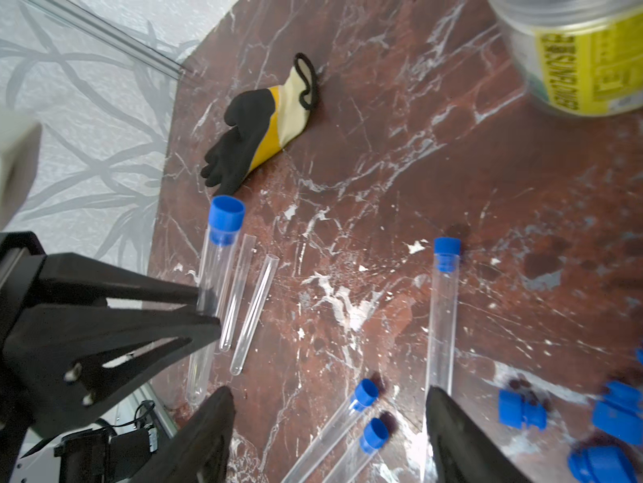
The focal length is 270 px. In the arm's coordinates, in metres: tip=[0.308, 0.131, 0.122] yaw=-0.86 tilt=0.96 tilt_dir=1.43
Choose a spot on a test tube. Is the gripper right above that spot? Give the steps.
Test tube: at (364, 396)
Spot straight below the gripper: (447, 355)
Error right in the image ≈ -0.060 m
Error up in the image ≈ -0.033 m
Image right, in the arm's axes = (cos(yaw), sin(yaw)) = (cos(-0.86), sin(-0.86)) = (0.652, -0.758)
Image up, in the arm's axes = (-sin(yaw), cos(yaw)) = (0.758, 0.652)
Move = error right × image right + error up × image up = -0.060 × (0.652, -0.758) + (-0.033) × (0.758, 0.652) = (-0.064, 0.024) m
Goal = tip + move = (0.308, 0.131) + (-0.064, 0.024) = (0.244, 0.155) m
Distance to move = √((-0.064)² + 0.024²) = 0.068 m
Lined up (within 0.02 m)? 0.068 ≥ 0.02, so no
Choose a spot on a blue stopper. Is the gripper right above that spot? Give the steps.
Blue stopper: at (618, 420)
Spot straight below the gripper: (447, 355)
Error right in the image ≈ 0.073 m
Error up in the image ≈ -0.014 m
Image right, in the arm's axes = (cos(yaw), sin(yaw)) = (cos(-0.86), sin(-0.86)) = (0.652, -0.758)
Image up, in the arm's axes = (-sin(yaw), cos(yaw)) = (0.758, 0.652)
Move = error right × image right + error up × image up = 0.073 × (0.652, -0.758) + (-0.014) × (0.758, 0.652) = (0.037, -0.064) m
Goal = tip + move = (0.308, 0.131) + (0.037, -0.064) = (0.345, 0.067) m
Distance to move = √(0.037² + (-0.064)²) = 0.074 m
Lined up (within 0.02 m)? 0.074 ≥ 0.02, so no
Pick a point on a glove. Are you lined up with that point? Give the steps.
Glove: at (267, 114)
Spot straight below the gripper: (447, 355)
Error right in the image ≈ -0.196 m
Error up in the image ≈ 0.245 m
Image right, in the arm's axes = (cos(yaw), sin(yaw)) = (cos(-0.86), sin(-0.86)) = (0.652, -0.758)
Image up, in the arm's axes = (-sin(yaw), cos(yaw)) = (0.758, 0.652)
Move = error right × image right + error up × image up = -0.196 × (0.652, -0.758) + 0.245 × (0.758, 0.652) = (0.058, 0.308) m
Goal = tip + move = (0.308, 0.131) + (0.058, 0.308) = (0.366, 0.439) m
Distance to move = √(0.058² + 0.308²) = 0.313 m
Lined up (within 0.02 m)? 0.313 ≥ 0.02, so no
